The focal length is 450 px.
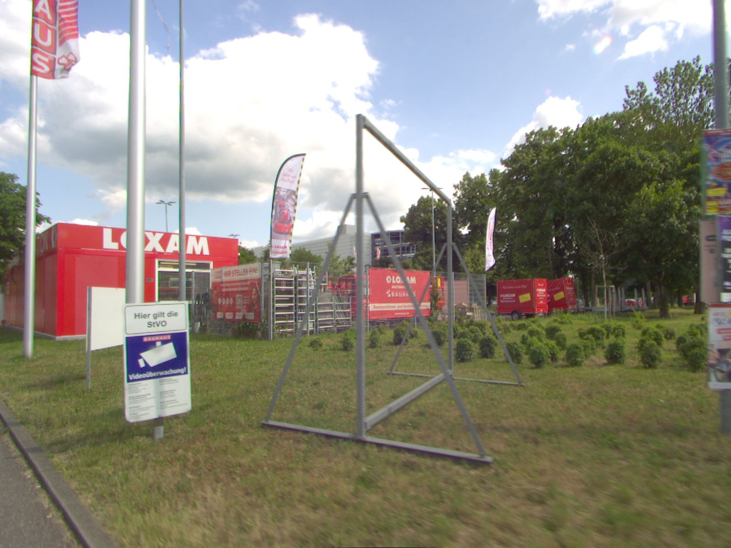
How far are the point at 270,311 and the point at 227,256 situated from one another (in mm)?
6118

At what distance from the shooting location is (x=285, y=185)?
1350cm

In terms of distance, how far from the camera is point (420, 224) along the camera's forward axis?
72.0 metres

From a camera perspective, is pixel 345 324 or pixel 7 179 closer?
pixel 345 324

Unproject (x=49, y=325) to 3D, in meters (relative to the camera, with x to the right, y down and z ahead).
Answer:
(-10.65, 1.67, 15.49)

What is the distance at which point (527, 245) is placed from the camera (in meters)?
62.7

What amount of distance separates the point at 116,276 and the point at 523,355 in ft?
44.0

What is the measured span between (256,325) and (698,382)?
35.8ft

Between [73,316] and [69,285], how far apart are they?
944mm

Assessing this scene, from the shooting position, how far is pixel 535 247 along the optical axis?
198ft

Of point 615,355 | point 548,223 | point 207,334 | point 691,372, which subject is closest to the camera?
point 691,372

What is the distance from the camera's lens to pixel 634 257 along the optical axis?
2674cm

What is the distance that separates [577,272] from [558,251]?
3.93m

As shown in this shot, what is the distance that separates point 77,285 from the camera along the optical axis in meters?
14.8

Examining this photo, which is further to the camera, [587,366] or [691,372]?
[587,366]

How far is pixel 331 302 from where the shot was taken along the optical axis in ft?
48.3

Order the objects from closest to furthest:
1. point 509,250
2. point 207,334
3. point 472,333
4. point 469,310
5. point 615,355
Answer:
point 615,355 → point 472,333 → point 207,334 → point 469,310 → point 509,250

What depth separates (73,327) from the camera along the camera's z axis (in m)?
14.6

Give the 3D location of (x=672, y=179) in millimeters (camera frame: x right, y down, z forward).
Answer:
(19591, -5781, 27996)

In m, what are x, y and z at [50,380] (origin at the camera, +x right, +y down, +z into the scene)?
(-5.64, 1.83, 8.24)

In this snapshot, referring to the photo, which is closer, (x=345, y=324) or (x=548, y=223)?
(x=345, y=324)

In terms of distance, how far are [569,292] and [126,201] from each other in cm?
2689

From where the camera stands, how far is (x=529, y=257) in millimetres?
55708
